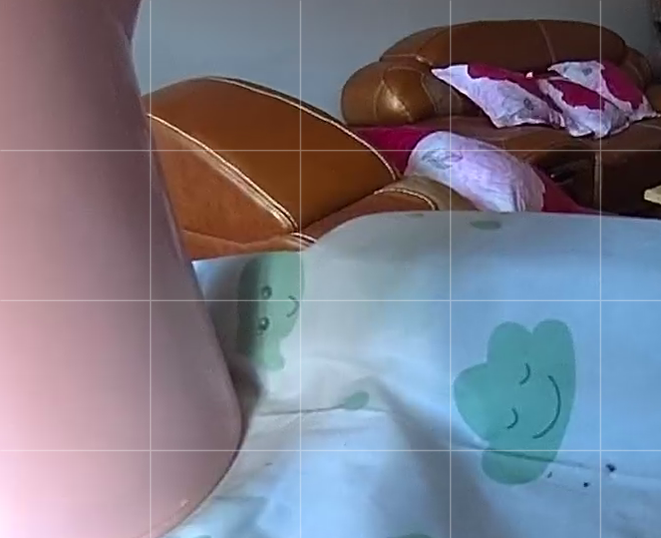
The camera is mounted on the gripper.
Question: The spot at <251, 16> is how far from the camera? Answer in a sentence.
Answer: Along the camera's viewing axis, the spot at <251, 16> is 2.267 meters out.

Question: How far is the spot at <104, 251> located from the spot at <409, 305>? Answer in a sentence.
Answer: The estimated distance from the spot at <409, 305> to the spot at <104, 251> is 0.117 meters.

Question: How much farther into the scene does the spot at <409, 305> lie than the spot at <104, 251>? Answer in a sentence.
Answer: The distance from the camera to the spot at <409, 305> exceeds that to the spot at <104, 251> by 0.056 meters.

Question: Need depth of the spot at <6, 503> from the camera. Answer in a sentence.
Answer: The distance from the camera to the spot at <6, 503> is 0.178 meters.

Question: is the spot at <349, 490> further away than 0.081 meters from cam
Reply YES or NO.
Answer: YES

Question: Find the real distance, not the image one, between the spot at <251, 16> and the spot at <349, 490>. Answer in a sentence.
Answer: Taking depth into account, the spot at <251, 16> and the spot at <349, 490> are 2.364 meters apart.

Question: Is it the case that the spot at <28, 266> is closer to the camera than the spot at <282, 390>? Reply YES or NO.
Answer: YES

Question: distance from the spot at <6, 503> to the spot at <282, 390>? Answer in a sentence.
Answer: The direct distance between the spot at <6, 503> and the spot at <282, 390> works out to 0.126 meters.

